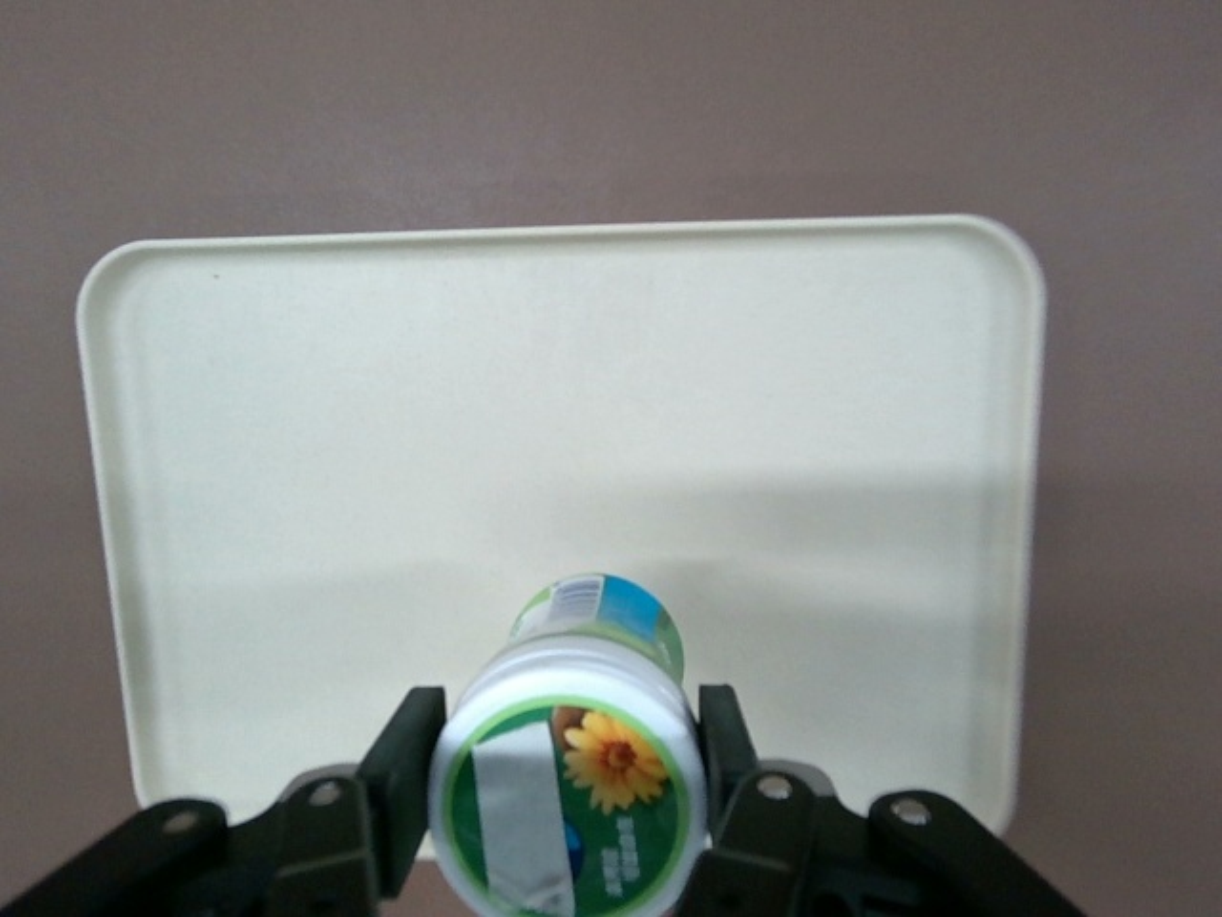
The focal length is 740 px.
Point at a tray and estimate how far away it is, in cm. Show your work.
Location: (367, 438)
Edge pixels: (101, 511), (1029, 523)
Apparent size = √((1029 - 101)² + (523 - 511)²) = 928 px
Physical size ≈ 38.6 cm
Distance = focal length · physical size / apparent size = 740 · 38.6 / 928 = 30.8 cm
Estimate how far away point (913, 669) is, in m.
0.307
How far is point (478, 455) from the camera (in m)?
0.305
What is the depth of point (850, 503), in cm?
30.0
